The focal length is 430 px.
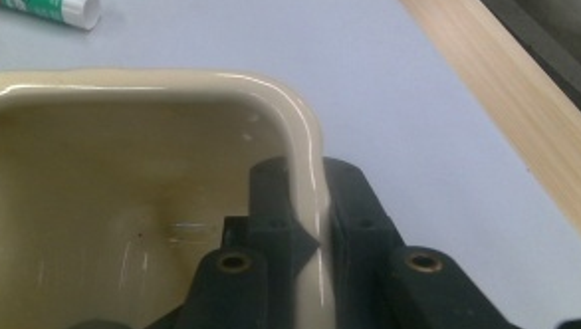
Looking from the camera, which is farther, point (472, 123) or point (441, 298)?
point (472, 123)

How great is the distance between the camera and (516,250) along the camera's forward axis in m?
0.254

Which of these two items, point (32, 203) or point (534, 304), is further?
point (534, 304)

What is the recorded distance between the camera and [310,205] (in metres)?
0.089

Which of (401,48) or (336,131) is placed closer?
(336,131)

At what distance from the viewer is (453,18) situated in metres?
0.385

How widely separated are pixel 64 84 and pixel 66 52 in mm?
202

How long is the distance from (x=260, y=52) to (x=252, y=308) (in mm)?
257

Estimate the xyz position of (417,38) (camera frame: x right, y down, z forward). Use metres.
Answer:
(0.095, -0.095, 0.331)

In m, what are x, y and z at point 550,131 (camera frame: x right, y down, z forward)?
(0.195, -0.025, 0.337)

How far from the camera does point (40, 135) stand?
0.384 feet

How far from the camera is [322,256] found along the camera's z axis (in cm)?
8.3

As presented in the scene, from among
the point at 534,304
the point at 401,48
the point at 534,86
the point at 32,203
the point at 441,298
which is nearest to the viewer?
the point at 441,298

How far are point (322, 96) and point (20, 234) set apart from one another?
0.661ft

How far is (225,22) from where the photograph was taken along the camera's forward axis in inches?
12.05

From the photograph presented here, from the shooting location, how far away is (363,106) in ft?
0.946

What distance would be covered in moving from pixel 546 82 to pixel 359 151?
20.0 cm

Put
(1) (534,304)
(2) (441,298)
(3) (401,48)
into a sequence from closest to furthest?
(2) (441,298) → (1) (534,304) → (3) (401,48)

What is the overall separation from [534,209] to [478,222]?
41 millimetres

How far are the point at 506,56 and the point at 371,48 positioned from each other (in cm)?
13.4

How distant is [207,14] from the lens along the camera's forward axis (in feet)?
1.008

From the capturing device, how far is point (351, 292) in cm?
7.8

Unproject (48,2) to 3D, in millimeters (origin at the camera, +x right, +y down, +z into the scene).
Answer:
(-154, -103, 264)
